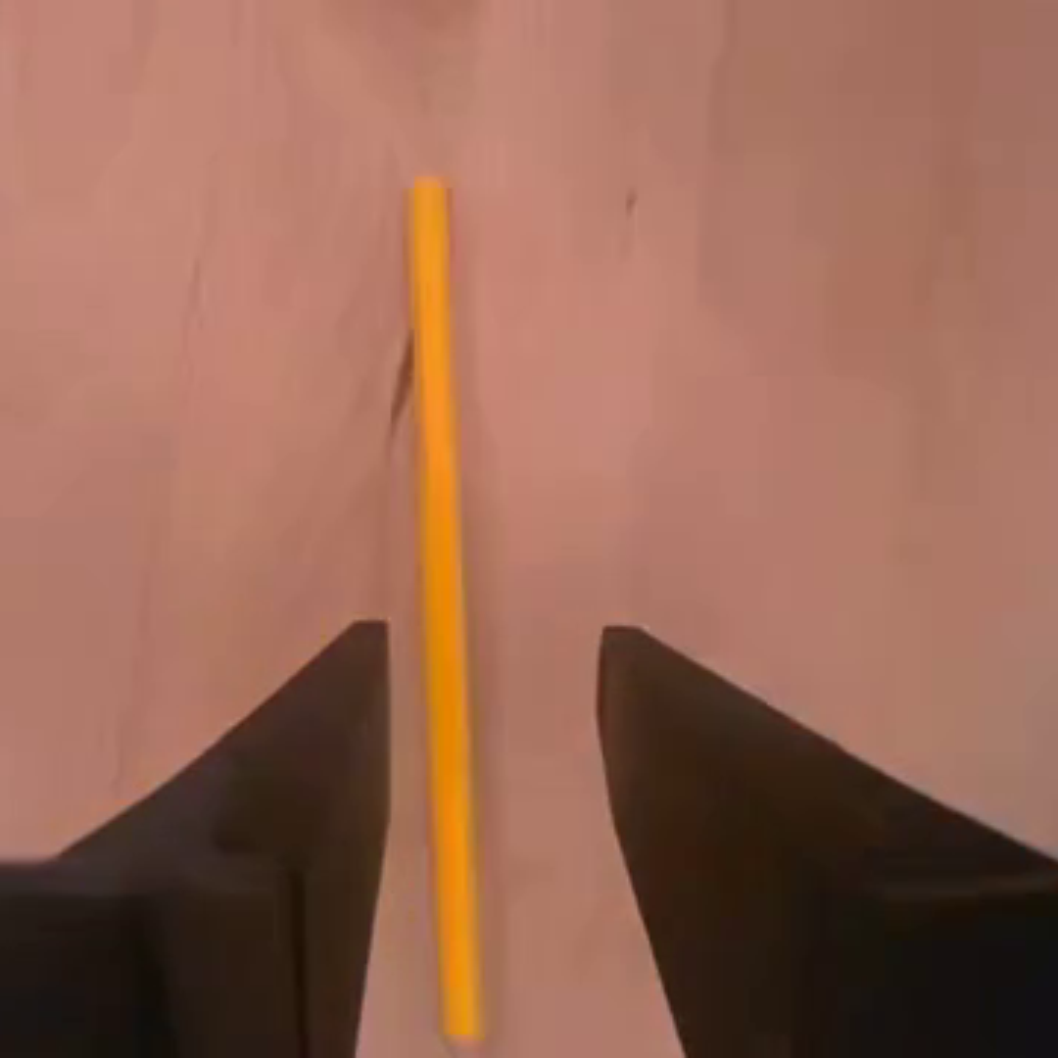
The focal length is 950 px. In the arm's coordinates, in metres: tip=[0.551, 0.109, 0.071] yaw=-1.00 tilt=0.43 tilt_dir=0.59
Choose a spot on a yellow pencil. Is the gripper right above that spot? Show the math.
Yellow pencil: pixel (436, 589)
Where the gripper would land: (473, 657)
Error right in the image ≈ -0.007 m
Error up in the image ≈ 0.014 m
Image right, in the arm's axes = (cos(yaw), sin(yaw)) = (cos(-1.00), sin(-1.00)) = (0.540, -0.841)
Image up, in the arm's axes = (-sin(yaw), cos(yaw)) = (0.841, 0.540)
Move = error right × image right + error up × image up = -0.007 × (0.540, -0.841) + 0.014 × (0.841, 0.540) = (0.008, 0.013) m
Target = tip + move = (0.551, 0.109) + (0.008, 0.013) = (0.559, 0.122) m
Distance to move = √(0.008² + 0.013²) = 0.015 m
Lined up (within 0.02 m)? 0.015 < 0.02, so yes
